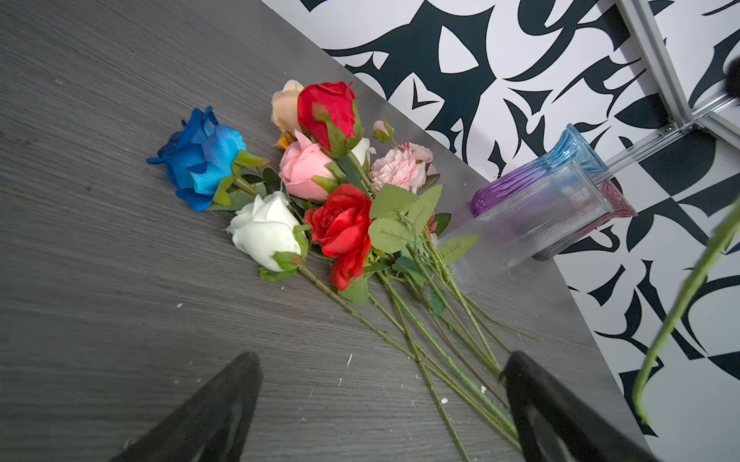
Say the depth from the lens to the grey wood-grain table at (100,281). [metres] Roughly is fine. 0.15 metres
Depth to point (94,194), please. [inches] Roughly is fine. 7 inches
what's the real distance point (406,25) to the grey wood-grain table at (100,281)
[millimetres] 584 millimetres
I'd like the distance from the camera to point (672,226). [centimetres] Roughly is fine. 65 centimetres
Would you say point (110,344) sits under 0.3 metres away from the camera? Yes
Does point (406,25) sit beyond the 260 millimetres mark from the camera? Yes
